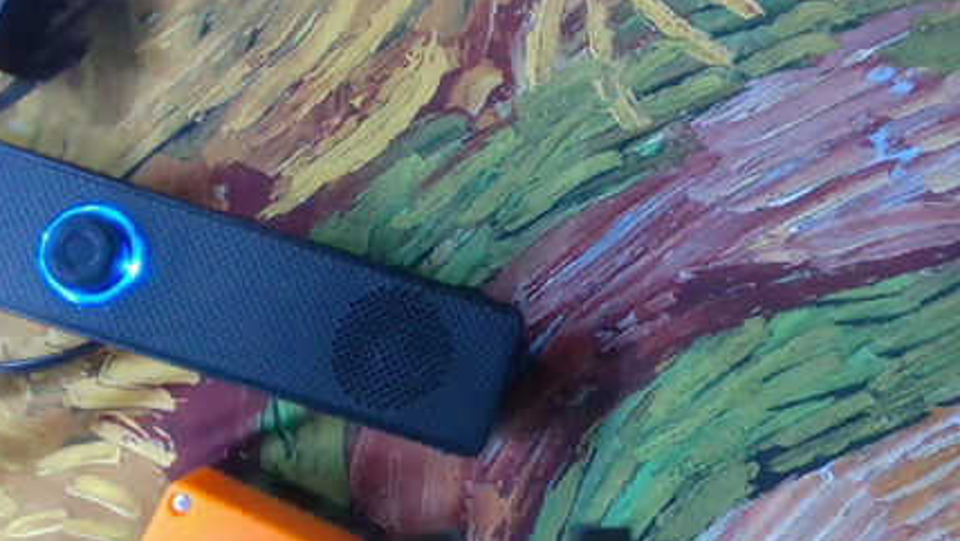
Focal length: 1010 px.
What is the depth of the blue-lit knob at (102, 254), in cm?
35.3
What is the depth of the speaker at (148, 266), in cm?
36.3
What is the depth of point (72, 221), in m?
0.364
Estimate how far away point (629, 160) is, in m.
0.422
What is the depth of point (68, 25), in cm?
42.5
